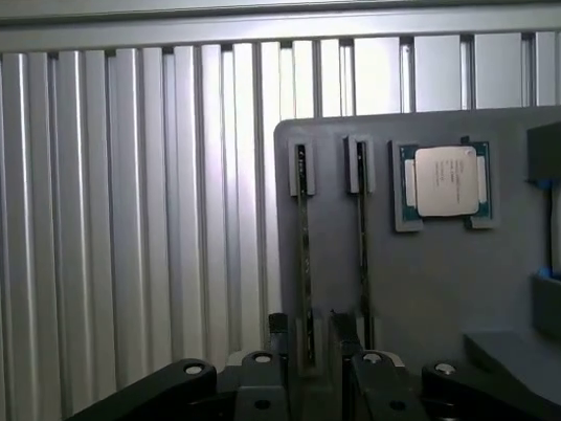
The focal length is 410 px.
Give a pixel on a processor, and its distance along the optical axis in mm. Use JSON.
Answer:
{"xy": [441, 184], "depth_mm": 250}

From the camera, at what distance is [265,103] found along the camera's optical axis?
10.78 inches

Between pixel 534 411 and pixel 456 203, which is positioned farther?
pixel 456 203

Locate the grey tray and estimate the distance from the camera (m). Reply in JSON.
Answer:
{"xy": [431, 294], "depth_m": 0.267}

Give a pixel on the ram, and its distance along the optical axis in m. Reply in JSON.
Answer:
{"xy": [304, 251], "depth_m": 0.256}

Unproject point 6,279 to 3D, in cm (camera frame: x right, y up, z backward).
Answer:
(-19.0, -4.8, -28.1)

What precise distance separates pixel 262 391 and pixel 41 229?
0.250 metres

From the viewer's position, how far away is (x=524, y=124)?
261 millimetres

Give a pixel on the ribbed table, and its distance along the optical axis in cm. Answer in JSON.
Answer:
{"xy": [97, 208], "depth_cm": 27.9}

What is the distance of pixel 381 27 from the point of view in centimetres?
26.9

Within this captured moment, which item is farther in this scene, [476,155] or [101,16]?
[101,16]

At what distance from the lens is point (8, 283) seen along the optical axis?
28.1cm

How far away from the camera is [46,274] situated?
0.280 meters

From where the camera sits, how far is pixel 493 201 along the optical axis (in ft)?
0.831

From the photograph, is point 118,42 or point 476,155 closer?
point 476,155

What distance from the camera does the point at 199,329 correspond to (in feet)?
0.914

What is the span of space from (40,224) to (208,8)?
186 mm

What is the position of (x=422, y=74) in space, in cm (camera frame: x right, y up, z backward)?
(9.3, 8.9, -26.9)

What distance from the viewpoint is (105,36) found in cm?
27.6

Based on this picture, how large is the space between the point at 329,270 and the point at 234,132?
0.362 feet

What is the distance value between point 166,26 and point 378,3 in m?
0.142
